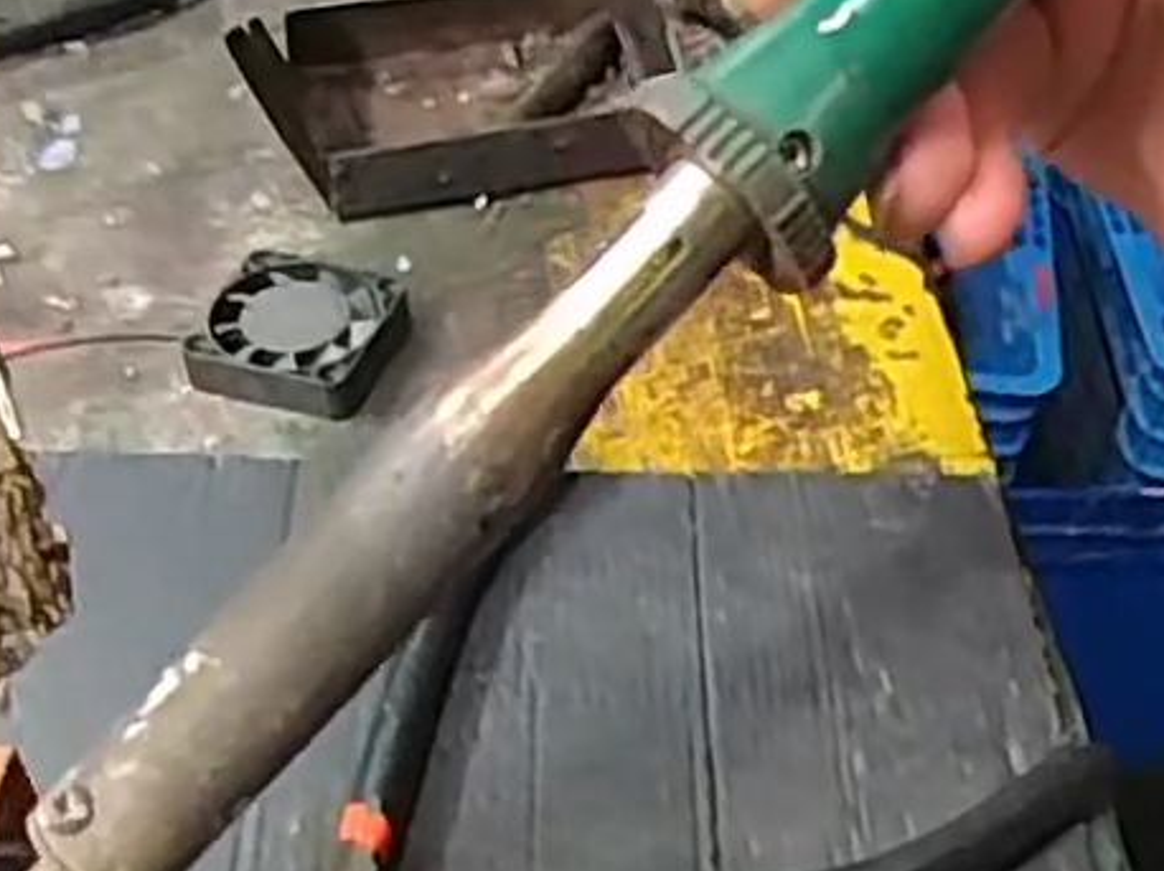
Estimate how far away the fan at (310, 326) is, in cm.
36.3
